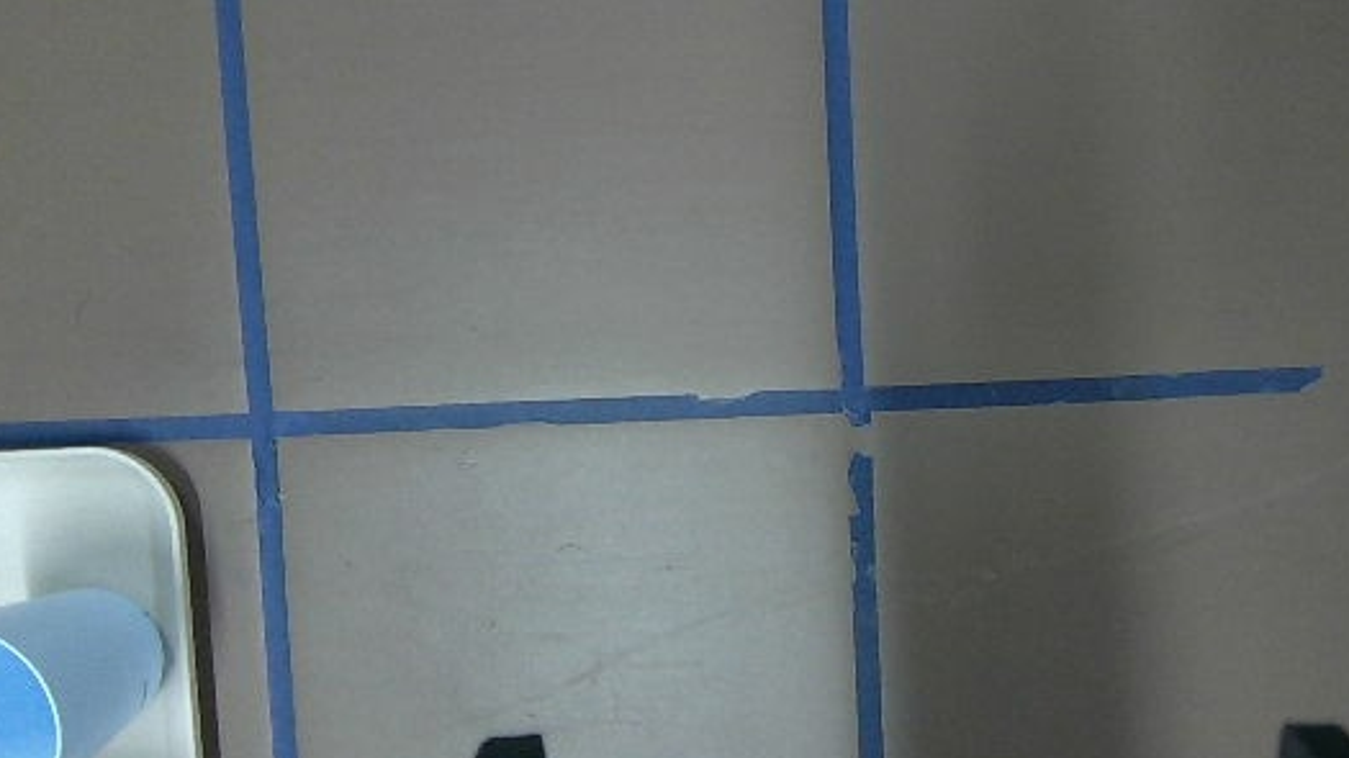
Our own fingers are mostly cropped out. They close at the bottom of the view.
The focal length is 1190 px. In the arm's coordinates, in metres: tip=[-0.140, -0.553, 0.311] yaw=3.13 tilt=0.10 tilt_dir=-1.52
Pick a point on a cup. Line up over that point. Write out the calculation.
Cup: pixel (73, 659)
Spot straight below the gripper: (857, 457)
Gap right in the picture ≈ -0.283 m
Gap up in the picture ≈ -0.059 m
Picture right, in the arm's axes = (cos(yaw), sin(yaw)) = (cos(3.13), sin(3.13)) = (-1.000, 0.012)
Picture up, in the arm's axes = (-sin(yaw), cos(yaw)) = (-0.012, -1.000)
Move = gap right × picture right + gap up × picture up = -0.283 × (-1.000, 0.012) + (-0.059) × (-0.012, -1.000) = (0.284, 0.056) m
New position = tip + move = (-0.140, -0.553) + (0.284, 0.056) = (0.144, -0.497) m
Distance to move = √(0.284² + 0.056²) = 0.289 m
Lined up before moving (within 0.02 m)? 0.289 ≥ 0.02, so no
